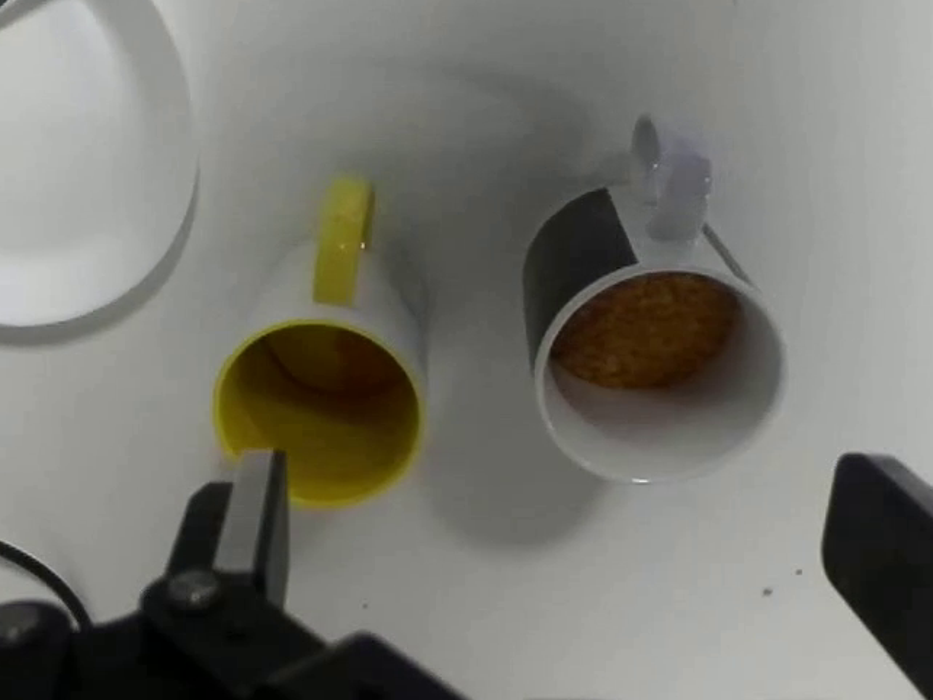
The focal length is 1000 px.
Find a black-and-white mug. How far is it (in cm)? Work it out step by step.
Pixel: (645, 433)
Edges: (584, 194), (702, 472)
Apparent span = √((702 - 584)² + (472 - 194)²) = 302 px
Actual span ≈ 12.1 cm
Distance = focal length · actual span / apparent span = 1000 · 12.1 / 302 = 40.1 cm
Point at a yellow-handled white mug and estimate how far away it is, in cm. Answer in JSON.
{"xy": [317, 397], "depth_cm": 45.5}
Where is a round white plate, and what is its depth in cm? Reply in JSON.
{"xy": [0, 201], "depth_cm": 44.2}
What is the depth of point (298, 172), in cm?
42.7
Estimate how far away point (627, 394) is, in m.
0.42
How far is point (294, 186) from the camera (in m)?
0.43
